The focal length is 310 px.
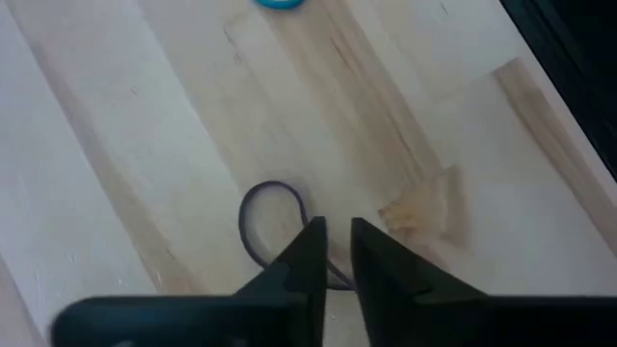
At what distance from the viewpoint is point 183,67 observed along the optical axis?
128 mm

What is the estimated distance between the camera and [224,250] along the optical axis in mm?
122

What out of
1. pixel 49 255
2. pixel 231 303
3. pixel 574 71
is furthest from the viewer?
pixel 574 71

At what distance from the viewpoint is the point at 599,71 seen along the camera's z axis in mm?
139

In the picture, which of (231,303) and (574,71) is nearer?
(231,303)

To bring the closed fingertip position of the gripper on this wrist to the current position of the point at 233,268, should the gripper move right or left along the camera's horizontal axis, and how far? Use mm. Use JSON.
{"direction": "left", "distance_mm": 40}

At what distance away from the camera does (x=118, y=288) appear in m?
0.118

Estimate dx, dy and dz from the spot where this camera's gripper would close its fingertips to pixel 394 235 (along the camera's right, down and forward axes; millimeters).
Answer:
(24, 5, 17)

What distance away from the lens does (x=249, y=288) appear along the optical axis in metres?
0.060

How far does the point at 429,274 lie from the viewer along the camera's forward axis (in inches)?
2.60

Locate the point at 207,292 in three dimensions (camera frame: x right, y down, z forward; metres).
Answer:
(-0.040, 0.045, 0.120)

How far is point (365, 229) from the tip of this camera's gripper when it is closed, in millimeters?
17

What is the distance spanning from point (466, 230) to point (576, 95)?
0.080 m

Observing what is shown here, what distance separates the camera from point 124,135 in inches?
4.89

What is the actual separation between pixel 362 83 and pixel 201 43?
0.069 metres

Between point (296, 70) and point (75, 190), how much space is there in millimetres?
100

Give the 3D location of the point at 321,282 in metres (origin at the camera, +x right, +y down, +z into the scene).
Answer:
(0.002, 0.024, 0.071)

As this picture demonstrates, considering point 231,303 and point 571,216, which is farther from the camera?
point 571,216

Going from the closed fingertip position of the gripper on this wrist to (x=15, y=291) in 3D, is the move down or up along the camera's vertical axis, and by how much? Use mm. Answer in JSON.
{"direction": "down", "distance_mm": 24}

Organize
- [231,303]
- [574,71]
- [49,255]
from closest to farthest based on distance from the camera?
1. [231,303]
2. [49,255]
3. [574,71]

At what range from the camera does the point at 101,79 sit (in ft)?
0.413

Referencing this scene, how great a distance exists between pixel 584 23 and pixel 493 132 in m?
0.069

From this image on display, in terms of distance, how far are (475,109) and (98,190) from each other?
0.521 feet

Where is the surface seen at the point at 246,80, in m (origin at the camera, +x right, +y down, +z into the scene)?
(-0.027, -0.040, 0.129)

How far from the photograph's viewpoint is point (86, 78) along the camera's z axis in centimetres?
12.5

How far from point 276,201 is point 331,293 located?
4.2 centimetres
